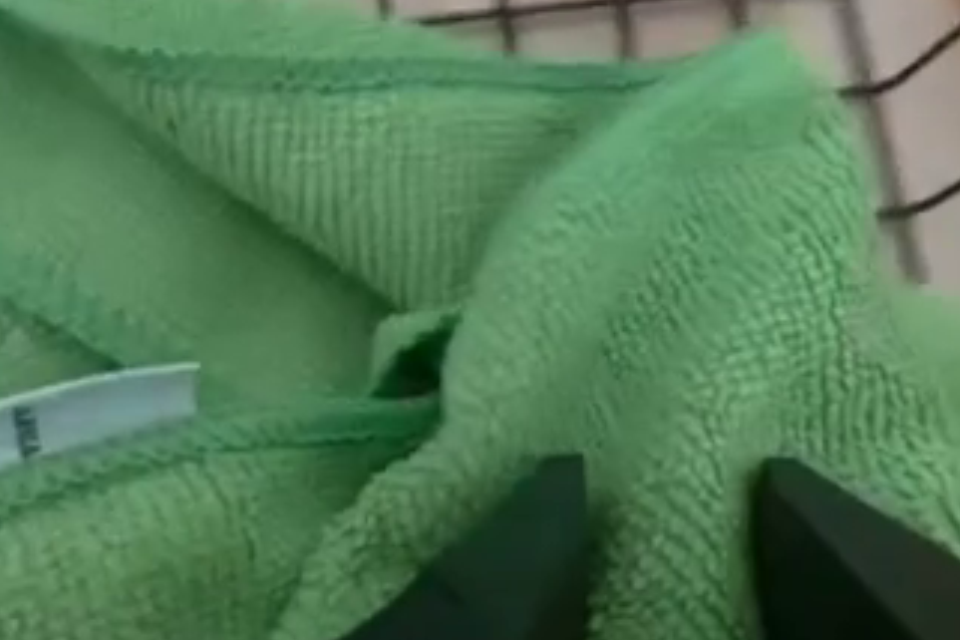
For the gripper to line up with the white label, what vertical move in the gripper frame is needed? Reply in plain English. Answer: Go 6 mm up.
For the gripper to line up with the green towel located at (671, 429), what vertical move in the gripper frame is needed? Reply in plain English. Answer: Go 13 mm up.
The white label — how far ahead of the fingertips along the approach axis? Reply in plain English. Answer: About 5 mm along the axis.
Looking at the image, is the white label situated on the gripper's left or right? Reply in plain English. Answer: The answer is left.
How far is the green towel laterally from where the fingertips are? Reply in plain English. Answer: It's 3 mm left.
